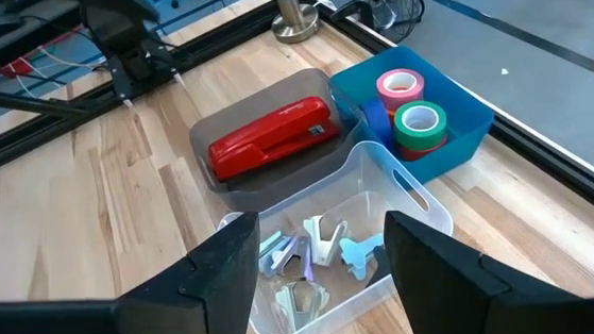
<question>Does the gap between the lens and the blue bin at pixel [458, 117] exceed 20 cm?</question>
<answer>Yes</answer>
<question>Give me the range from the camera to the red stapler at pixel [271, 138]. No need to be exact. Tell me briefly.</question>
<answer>Looks like 45 cm.</answer>
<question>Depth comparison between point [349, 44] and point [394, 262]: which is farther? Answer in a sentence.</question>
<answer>Point [349, 44] is the more distant one.</answer>
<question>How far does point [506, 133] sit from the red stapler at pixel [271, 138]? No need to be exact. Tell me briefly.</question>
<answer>About 29 cm apart.</answer>
